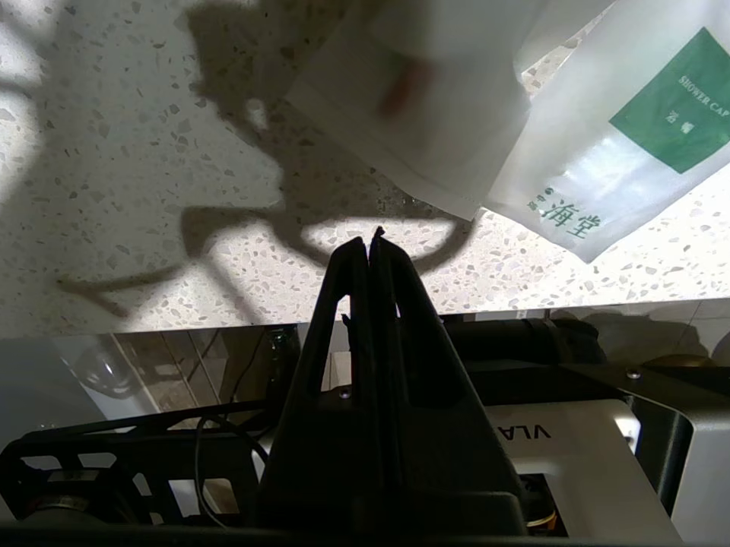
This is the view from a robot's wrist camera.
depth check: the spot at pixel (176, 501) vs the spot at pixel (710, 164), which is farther The spot at pixel (176, 501) is deeper.
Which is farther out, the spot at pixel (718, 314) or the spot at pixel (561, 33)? The spot at pixel (718, 314) is the more distant one.
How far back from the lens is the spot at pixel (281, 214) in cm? That's 18.4 cm.
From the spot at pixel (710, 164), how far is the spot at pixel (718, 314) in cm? roughly 172.1 cm
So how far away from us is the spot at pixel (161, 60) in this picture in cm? The spot at pixel (161, 60) sits about 14.5 cm away.
